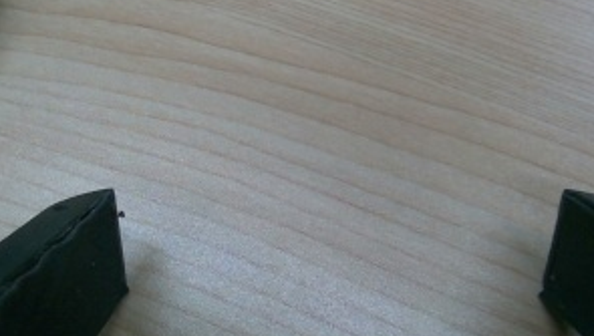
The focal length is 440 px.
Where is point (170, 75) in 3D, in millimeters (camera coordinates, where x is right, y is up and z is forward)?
(-35, 26, 122)

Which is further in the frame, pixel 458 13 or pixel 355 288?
pixel 458 13

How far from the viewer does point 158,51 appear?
12.6 centimetres

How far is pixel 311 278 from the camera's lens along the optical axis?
96mm

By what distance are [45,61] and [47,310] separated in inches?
3.52

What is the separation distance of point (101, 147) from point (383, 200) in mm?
72

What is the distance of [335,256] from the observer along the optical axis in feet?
0.322

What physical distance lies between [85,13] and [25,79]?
0.092 ft

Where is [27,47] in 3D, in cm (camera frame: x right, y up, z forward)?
(-7.9, 3.5, 12.7)

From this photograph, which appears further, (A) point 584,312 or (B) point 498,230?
(B) point 498,230

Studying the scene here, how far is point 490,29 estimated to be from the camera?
0.131 m

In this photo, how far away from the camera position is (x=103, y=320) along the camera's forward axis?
0.075m

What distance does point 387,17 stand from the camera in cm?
13.3

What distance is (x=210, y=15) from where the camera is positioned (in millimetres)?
133

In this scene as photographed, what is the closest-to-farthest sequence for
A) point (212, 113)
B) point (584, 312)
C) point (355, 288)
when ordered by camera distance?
point (584, 312) → point (355, 288) → point (212, 113)

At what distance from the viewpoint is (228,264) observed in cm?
9.7

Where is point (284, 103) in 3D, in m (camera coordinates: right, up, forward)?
(-0.003, 0.017, 0.118)

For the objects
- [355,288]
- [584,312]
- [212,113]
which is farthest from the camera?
[212,113]

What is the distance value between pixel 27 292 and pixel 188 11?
101 millimetres

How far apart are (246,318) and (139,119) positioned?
5.9 cm

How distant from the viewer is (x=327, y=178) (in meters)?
0.107

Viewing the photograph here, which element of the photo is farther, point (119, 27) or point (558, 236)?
point (119, 27)
